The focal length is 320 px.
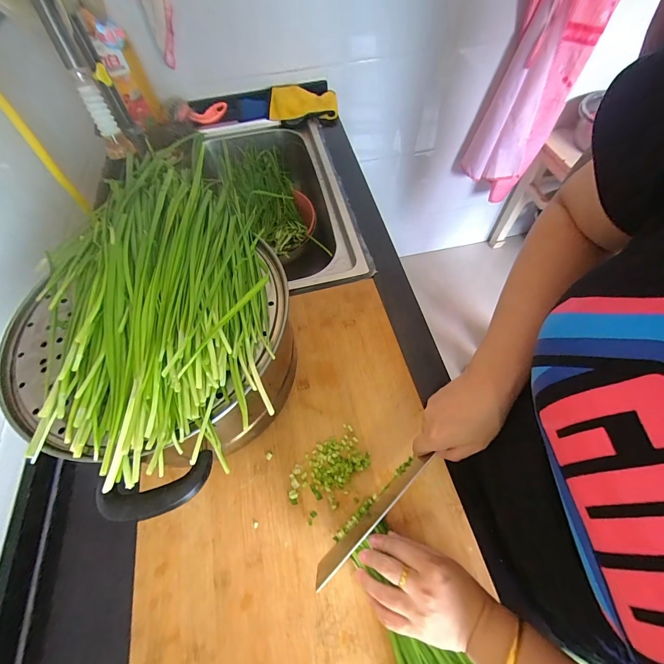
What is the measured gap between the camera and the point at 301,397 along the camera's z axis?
461 mm

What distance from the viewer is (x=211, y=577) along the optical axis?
0.37m

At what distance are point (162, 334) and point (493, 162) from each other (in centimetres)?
127.0

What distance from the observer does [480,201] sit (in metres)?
1.38

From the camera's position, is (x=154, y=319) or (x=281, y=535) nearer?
(x=154, y=319)

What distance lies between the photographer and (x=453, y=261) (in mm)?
1563

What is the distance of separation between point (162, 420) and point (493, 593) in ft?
1.23

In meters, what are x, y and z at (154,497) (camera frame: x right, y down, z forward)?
(-0.137, 0.128, 0.253)

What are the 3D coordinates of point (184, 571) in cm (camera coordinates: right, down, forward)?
(-16.6, 27.0, 37.0)

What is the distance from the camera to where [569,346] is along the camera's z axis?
7.47 inches

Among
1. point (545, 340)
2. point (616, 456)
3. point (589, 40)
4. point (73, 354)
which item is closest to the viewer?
point (616, 456)

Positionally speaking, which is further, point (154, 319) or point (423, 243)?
point (423, 243)

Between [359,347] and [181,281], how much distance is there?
0.28 meters

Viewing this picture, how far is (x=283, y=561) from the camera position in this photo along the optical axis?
0.37m

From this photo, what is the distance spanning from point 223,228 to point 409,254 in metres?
1.30

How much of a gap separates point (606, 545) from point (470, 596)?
0.645ft

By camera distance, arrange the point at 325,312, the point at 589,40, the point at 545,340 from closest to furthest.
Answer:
the point at 545,340
the point at 325,312
the point at 589,40

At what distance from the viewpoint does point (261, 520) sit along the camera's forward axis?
39.4 centimetres

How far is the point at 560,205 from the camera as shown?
0.994 ft

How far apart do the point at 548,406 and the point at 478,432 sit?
11.4cm

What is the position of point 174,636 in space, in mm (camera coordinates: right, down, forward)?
(-166, 320, 346)

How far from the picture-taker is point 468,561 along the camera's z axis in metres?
0.36

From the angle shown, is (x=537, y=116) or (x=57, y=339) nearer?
(x=57, y=339)
